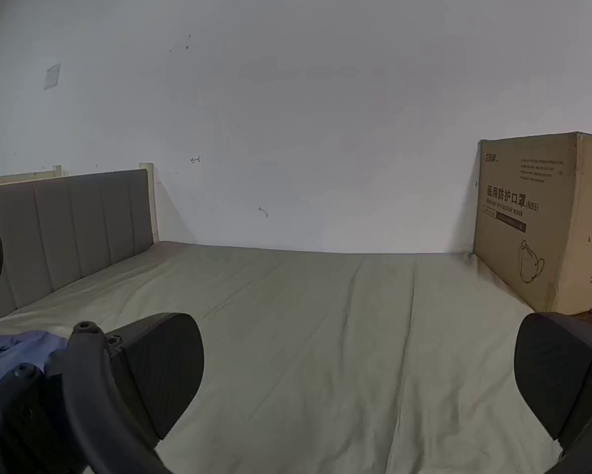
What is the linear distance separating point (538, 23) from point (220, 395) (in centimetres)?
170.5

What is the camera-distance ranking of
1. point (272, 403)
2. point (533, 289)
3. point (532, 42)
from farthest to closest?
point (532, 42), point (533, 289), point (272, 403)

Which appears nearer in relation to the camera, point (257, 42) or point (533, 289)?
point (533, 289)

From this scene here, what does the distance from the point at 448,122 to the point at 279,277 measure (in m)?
0.881

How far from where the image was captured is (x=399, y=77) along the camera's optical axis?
92.5cm

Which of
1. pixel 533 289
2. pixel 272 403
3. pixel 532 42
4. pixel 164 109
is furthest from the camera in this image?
pixel 164 109

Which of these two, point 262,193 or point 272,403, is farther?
point 262,193

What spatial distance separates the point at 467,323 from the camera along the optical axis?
589mm

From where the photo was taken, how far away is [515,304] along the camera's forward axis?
620 mm

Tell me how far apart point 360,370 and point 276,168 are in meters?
0.864

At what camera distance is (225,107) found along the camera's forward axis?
1124 mm

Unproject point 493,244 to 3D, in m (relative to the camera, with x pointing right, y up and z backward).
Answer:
(0.723, -0.057, -0.865)

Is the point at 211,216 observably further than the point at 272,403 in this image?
Yes

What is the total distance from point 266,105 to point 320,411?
1076 millimetres

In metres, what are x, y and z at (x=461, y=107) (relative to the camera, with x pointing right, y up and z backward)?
(0.653, 0.511, -0.897)

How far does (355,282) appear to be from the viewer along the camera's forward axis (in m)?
0.885

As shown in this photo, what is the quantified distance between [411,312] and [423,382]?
0.263m

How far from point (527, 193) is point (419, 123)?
1.688ft

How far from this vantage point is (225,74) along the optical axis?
3.552 ft

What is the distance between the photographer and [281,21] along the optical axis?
96.3 centimetres

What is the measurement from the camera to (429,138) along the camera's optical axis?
972 millimetres

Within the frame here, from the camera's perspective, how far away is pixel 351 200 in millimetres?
1115

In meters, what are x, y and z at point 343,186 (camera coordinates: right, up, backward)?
(0.189, 0.202, -1.107)
